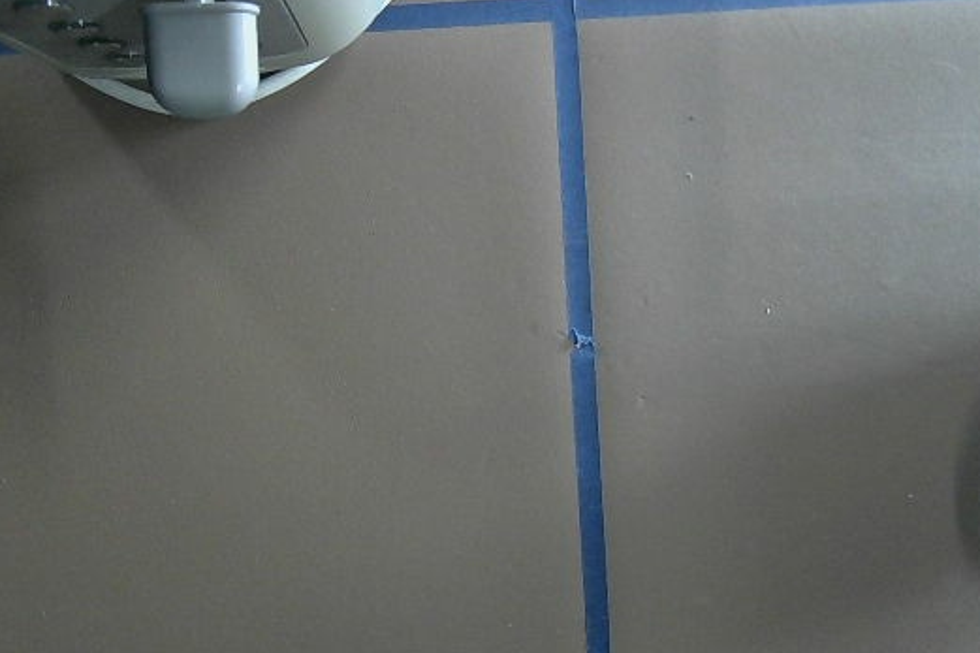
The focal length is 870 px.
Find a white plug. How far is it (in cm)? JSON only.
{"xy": [200, 40], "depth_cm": 21.3}
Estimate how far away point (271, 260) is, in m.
0.354
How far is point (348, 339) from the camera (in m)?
0.357
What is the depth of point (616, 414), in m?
0.361
